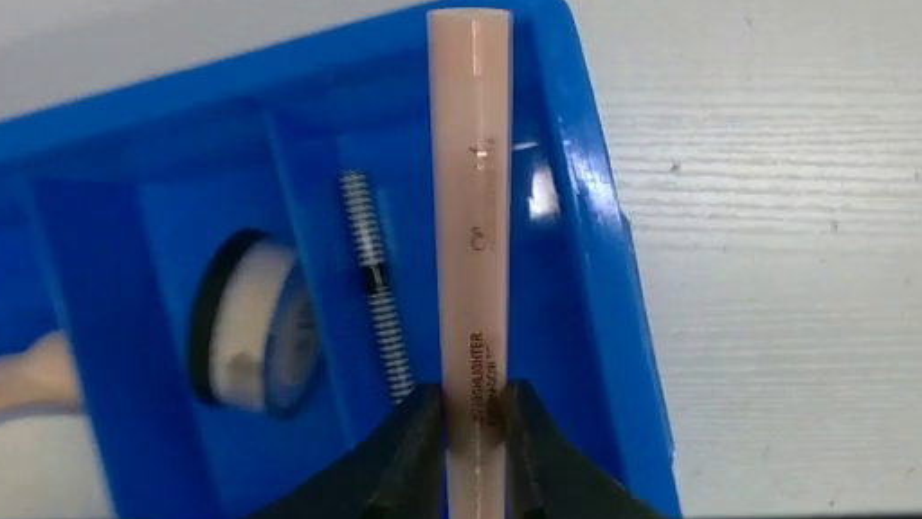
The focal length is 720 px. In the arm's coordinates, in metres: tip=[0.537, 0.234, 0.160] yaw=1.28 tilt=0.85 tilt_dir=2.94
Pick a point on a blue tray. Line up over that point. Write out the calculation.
Blue tray: at (76, 217)
Spot straight below the gripper: (473, 394)
Error right in the image: about -0.144 m
Error up in the image: about 0.047 m
Image right, in the arm's axes = (cos(yaw), sin(yaw)) = (cos(1.28), sin(1.28)) = (0.287, 0.958)
Image up, in the arm's axes = (-sin(yaw), cos(yaw)) = (-0.958, 0.287)
Move = error right * image right + error up * image up = -0.144 * (0.287, 0.958) + 0.047 * (-0.958, 0.287) = (-0.086, -0.124) m
Target = tip + move = (0.537, 0.234) + (-0.086, -0.124) = (0.451, 0.110) m
Distance to move = sqrt((-0.086)^2 + (-0.124)^2) = 0.151 m
Lined up already (within 0.02 m)? 0.151 >= 0.02, so no
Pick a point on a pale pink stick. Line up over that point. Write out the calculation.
Pale pink stick: at (469, 36)
Spot straight below the gripper: (473, 394)
Error right in the image: about 0.005 m
Error up in the image: about 0.062 m
Image right, in the arm's axes = (cos(yaw), sin(yaw)) = (cos(1.28), sin(1.28)) = (0.287, 0.958)
Image up, in the arm's axes = (-sin(yaw), cos(yaw)) = (-0.958, 0.287)
Move = error right * image right + error up * image up = 0.005 * (0.287, 0.958) + 0.062 * (-0.958, 0.287) = (-0.058, 0.023) m
Target = tip + move = (0.537, 0.234) + (-0.058, 0.023) = (0.479, 0.257) m
Distance to move = sqrt((-0.058)^2 + 0.023^2) = 0.062 m
Lined up already (within 0.02 m)? 0.062 >= 0.02, so no
